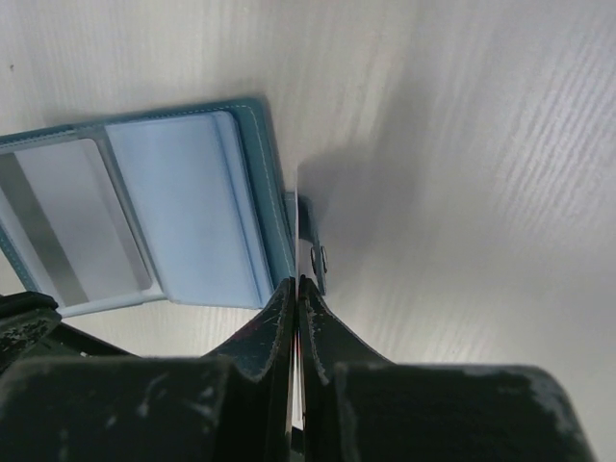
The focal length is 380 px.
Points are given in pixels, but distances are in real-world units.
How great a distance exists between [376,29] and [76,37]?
13.2 centimetres

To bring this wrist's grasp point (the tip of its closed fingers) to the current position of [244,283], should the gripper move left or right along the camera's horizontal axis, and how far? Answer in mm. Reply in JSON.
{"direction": "left", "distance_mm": 27}

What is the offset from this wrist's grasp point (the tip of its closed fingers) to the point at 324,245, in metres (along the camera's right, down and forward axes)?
(0.011, -0.015, 0.019)

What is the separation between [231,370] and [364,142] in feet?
0.396

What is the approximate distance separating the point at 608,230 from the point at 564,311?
36mm

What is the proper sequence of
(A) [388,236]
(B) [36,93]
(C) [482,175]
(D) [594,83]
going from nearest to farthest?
(D) [594,83], (C) [482,175], (A) [388,236], (B) [36,93]

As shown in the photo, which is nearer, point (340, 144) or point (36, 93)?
point (340, 144)

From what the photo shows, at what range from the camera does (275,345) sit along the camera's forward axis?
83 millimetres

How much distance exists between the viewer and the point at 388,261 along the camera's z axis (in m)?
0.161

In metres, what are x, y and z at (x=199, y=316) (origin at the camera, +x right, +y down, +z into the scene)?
(-0.064, 0.048, 0.222)

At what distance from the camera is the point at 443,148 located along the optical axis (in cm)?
13.3

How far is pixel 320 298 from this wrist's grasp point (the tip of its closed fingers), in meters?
0.033

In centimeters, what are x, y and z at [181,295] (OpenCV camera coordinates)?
(-6.8, 3.3, 20.4)

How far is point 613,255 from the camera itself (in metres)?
0.129

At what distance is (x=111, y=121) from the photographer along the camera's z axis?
0.175m

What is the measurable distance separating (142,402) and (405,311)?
5.99 inches

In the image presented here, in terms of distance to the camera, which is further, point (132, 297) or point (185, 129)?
point (132, 297)

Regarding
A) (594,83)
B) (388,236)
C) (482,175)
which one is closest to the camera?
(594,83)

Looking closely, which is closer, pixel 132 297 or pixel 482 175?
pixel 482 175

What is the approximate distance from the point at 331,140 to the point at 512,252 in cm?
8.1

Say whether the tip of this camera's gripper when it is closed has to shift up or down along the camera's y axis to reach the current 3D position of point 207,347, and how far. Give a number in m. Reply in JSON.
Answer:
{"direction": "down", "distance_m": 0.051}

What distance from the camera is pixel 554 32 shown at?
0.353 feet

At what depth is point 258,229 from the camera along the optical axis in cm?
16.8

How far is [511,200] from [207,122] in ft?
0.389

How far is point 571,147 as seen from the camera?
0.390ft

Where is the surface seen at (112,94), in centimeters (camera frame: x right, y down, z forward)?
(-9.0, -6.4, 17.1)

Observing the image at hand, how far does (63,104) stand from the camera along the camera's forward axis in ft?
0.602
